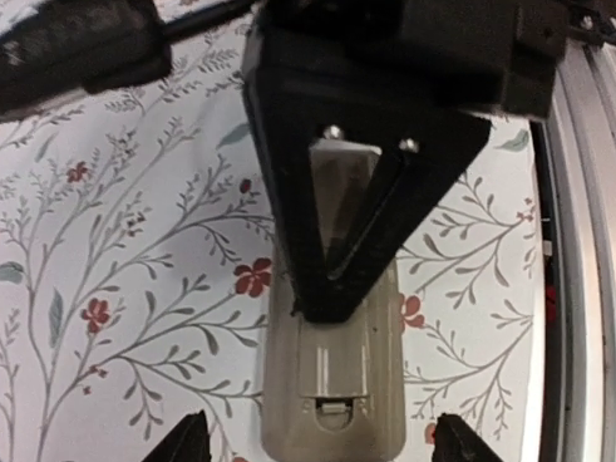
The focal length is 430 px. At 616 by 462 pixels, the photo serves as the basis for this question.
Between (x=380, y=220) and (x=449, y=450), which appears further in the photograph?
(x=380, y=220)

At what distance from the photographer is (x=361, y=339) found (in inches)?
5.49

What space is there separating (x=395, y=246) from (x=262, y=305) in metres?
0.068

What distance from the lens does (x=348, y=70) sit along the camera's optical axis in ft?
0.317

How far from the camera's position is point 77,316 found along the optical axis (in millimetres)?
171

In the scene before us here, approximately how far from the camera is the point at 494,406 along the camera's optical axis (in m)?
0.146

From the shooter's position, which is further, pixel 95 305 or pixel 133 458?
pixel 95 305

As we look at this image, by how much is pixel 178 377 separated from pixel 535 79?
0.512 feet

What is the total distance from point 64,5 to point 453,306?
169 mm

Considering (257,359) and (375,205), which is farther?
(257,359)

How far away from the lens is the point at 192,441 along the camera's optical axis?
0.275 feet

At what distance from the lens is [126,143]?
0.730 ft

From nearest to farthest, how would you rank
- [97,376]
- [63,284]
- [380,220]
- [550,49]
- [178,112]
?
[550,49], [380,220], [97,376], [63,284], [178,112]

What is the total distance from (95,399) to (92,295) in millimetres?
48

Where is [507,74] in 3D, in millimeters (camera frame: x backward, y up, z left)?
(-81, 34, -43)

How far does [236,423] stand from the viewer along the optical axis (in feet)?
0.485

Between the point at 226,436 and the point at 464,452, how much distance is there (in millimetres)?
100

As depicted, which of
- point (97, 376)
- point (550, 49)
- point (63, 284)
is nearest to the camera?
point (550, 49)

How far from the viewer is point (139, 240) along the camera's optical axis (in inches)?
7.49

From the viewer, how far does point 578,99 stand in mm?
230

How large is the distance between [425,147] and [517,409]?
0.111 meters

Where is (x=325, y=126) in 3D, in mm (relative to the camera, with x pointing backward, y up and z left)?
(-102, 25, -4)

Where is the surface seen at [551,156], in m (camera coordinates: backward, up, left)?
(-0.212, 0.041, -0.137)
